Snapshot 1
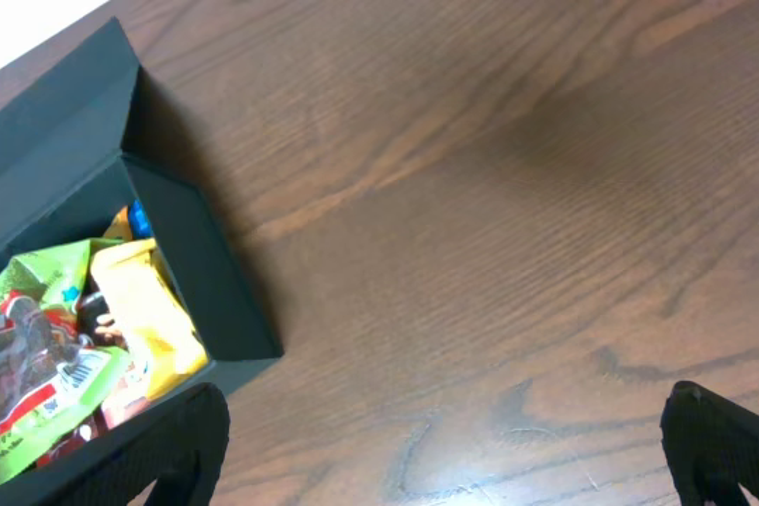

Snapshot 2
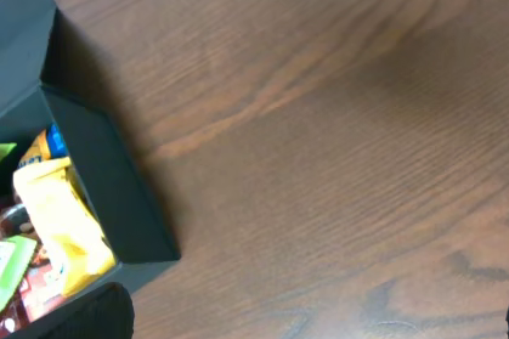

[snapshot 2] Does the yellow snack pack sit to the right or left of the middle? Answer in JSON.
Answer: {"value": "left"}
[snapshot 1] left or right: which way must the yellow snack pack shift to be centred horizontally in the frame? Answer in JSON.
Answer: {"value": "right"}
